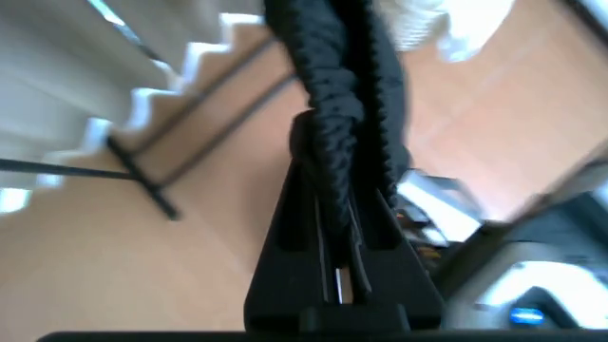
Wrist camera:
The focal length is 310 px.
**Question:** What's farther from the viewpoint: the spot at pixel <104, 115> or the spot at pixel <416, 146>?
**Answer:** I'd go with the spot at pixel <416, 146>.

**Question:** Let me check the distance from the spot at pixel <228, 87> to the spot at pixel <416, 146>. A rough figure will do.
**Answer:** 0.76m

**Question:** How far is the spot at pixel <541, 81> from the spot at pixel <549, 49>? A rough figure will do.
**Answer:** Around 0.14m.

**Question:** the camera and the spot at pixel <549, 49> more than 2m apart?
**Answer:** No

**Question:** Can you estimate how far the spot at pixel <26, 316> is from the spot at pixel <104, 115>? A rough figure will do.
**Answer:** About 0.79m.

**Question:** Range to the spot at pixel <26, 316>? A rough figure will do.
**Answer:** Estimated at 1.10m.

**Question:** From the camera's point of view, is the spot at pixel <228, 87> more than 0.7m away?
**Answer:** Yes

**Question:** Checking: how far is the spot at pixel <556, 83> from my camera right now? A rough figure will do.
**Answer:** Maybe 1.24m.

